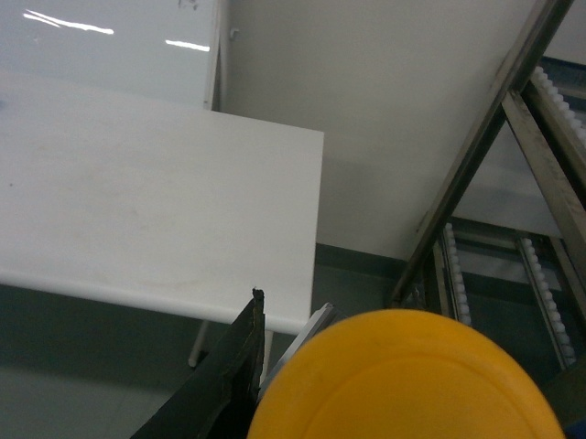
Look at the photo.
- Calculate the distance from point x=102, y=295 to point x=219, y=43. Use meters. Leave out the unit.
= 0.56
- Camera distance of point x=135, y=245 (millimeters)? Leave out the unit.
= 459
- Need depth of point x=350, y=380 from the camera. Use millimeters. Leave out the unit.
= 61
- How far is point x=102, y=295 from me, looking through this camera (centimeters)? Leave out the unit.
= 41
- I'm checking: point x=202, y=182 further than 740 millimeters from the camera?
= no
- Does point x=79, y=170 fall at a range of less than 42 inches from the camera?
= yes
